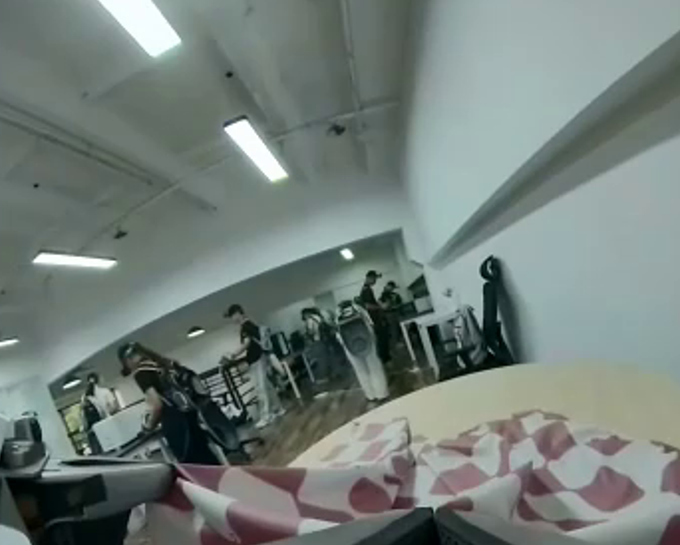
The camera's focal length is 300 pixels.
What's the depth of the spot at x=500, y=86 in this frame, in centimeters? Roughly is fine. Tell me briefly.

The depth of the spot at x=500, y=86 is 117 cm.

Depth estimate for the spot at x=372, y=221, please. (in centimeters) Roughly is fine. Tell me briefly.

From the lens, the spot at x=372, y=221 is about 471 cm away.

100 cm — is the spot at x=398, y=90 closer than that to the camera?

No.

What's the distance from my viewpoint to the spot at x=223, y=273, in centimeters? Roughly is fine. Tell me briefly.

Seen from the camera, the spot at x=223, y=273 lies at a depth of 491 cm.

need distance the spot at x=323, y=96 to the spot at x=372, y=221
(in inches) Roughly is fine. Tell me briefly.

The estimated distance from the spot at x=372, y=221 to the spot at x=323, y=96 is 78 in.

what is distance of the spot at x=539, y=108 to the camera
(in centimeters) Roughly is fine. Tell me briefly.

Measured from the camera, the spot at x=539, y=108 is 93 cm away.

